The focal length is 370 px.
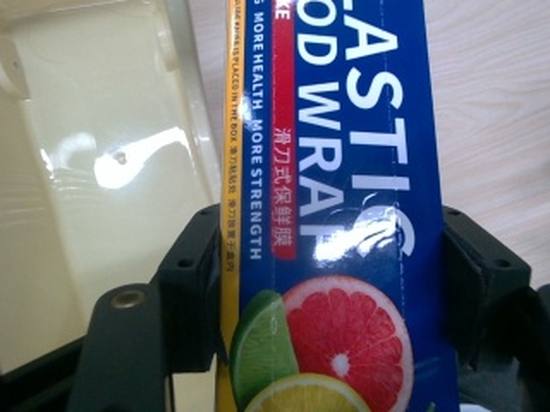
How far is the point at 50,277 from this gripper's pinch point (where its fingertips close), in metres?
0.285

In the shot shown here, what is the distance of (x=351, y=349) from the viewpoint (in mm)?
80

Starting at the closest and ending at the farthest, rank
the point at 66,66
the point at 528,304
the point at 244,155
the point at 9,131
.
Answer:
the point at 528,304, the point at 244,155, the point at 9,131, the point at 66,66

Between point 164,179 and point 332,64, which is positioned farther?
point 164,179

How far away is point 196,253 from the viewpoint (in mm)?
78

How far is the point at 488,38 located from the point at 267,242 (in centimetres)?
45.0

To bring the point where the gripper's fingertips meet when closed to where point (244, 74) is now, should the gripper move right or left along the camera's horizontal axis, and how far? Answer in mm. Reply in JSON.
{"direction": "left", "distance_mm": 21}

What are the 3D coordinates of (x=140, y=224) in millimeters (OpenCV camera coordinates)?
(-127, 17, 356)

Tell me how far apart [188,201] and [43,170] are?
128 millimetres

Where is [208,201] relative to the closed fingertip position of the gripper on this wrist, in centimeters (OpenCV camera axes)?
(-7.7, -1.2, 25.1)

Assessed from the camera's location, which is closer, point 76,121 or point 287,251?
point 287,251

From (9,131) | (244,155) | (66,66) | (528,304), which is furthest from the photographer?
(66,66)

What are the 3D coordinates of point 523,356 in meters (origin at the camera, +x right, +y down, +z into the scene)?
(0.048, 0.029, 0.070)

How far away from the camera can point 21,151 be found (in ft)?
1.048

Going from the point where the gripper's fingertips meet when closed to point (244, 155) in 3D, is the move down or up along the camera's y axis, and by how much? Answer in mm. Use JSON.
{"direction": "up", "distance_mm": 20}

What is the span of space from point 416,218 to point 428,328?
25 mm

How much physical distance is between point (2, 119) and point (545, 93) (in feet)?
1.809

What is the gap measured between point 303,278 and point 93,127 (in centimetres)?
32.8

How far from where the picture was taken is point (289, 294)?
82 millimetres

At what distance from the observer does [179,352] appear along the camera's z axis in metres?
0.077

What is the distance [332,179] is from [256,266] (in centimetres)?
2.7

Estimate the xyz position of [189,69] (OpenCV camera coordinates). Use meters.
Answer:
(-0.047, -0.075, 0.207)

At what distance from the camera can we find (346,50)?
9.9cm

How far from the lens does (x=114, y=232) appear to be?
352 mm

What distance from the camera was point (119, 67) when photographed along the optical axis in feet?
1.149

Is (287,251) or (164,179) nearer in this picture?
(287,251)

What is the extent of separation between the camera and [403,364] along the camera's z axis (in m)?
0.080
